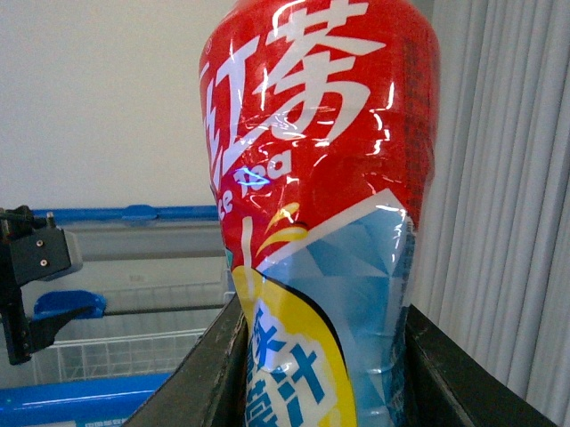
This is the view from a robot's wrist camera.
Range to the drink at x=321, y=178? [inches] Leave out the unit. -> 2.6
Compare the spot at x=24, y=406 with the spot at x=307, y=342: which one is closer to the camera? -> spot at x=307, y=342
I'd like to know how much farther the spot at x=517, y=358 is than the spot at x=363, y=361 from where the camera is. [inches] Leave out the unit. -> 18.7
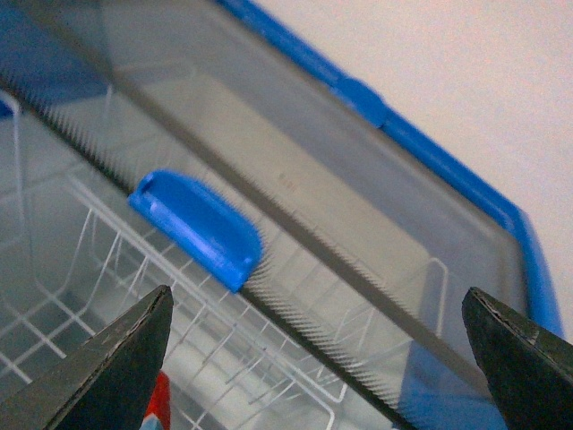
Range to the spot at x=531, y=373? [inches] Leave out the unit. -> 3.0
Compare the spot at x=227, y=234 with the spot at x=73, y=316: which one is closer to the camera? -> spot at x=227, y=234
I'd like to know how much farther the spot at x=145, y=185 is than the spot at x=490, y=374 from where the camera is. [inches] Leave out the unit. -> 5.4
